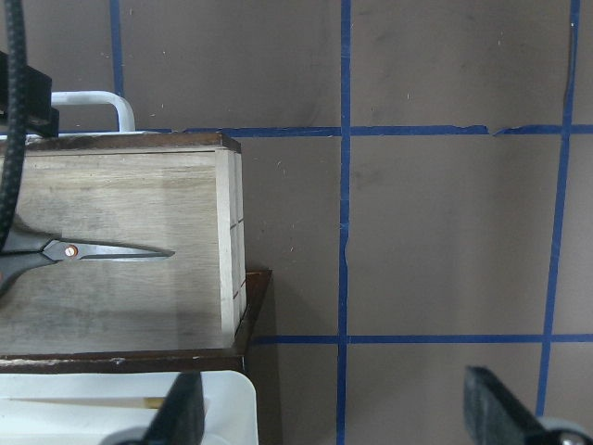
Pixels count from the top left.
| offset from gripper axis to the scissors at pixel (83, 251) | 157mm to the left, 26mm up |
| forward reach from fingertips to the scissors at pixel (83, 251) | 130mm |
